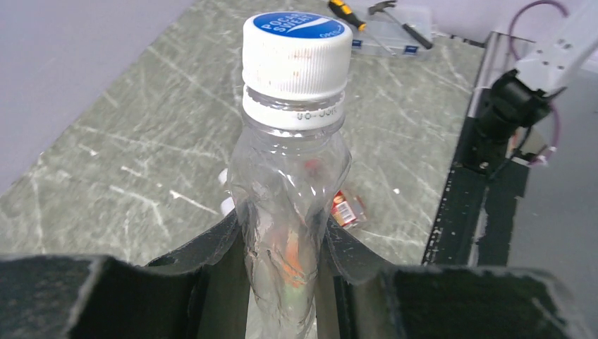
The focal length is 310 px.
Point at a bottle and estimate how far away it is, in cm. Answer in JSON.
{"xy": [289, 165], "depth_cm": 9.5}
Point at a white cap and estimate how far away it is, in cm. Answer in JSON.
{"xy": [295, 42], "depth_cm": 7.1}
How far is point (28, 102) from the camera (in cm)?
52.9
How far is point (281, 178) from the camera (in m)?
0.096
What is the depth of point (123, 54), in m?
0.658
